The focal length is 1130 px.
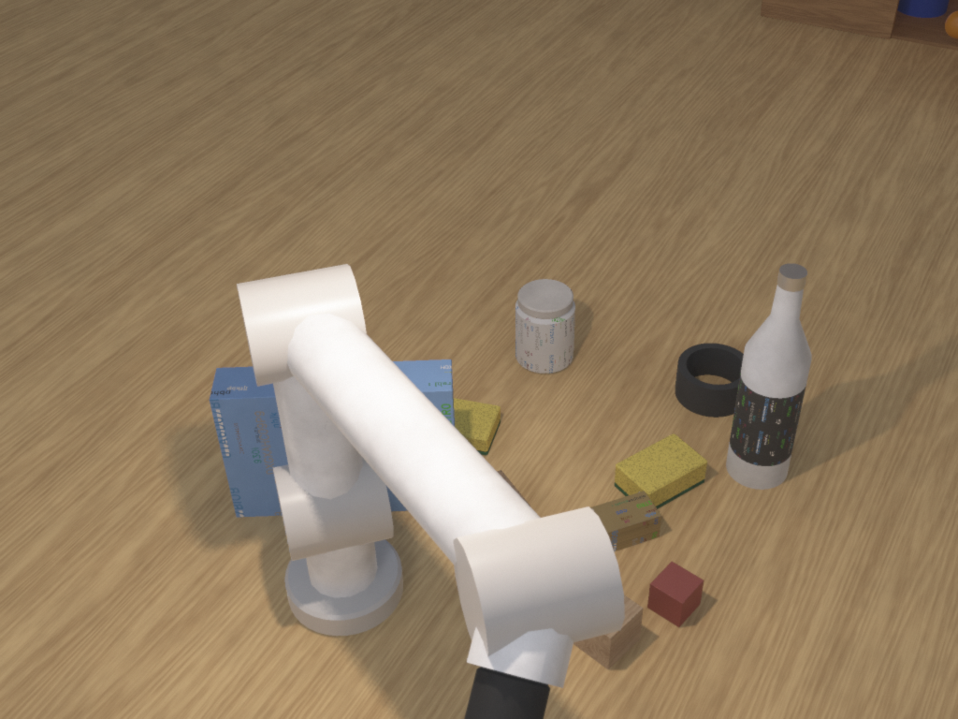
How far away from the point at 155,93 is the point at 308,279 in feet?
4.54

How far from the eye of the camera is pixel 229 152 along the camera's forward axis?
208.4cm

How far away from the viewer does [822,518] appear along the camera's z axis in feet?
4.46

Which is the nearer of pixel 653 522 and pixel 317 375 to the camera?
pixel 317 375

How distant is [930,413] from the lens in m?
1.50

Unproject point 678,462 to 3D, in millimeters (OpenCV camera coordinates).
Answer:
(244, 126, 1382)

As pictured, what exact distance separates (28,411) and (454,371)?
58.2cm

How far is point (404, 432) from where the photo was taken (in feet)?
3.11

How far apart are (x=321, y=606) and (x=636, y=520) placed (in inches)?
14.65

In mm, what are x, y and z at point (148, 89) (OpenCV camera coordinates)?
(-669, -546, 2292)

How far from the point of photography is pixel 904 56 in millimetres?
2330

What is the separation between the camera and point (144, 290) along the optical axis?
1752 millimetres

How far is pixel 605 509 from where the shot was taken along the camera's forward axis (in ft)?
4.35

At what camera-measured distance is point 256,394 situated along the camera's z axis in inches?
49.71

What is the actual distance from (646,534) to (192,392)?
65.7cm

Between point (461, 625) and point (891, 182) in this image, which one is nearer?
point (461, 625)

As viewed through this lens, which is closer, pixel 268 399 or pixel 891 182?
pixel 268 399
